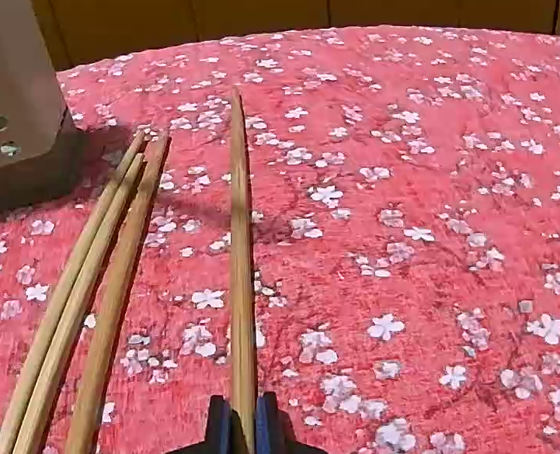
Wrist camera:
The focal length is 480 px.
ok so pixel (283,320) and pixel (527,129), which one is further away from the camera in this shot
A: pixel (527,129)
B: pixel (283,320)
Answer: A
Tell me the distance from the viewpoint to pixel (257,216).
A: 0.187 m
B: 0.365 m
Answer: A
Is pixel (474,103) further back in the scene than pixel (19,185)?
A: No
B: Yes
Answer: B
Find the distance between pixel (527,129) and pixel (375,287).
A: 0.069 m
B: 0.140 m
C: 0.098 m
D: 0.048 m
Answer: B
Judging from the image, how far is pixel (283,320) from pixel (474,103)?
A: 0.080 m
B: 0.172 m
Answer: B
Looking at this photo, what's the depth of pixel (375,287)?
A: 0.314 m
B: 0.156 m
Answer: B
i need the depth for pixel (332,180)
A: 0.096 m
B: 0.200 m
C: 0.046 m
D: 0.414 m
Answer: B
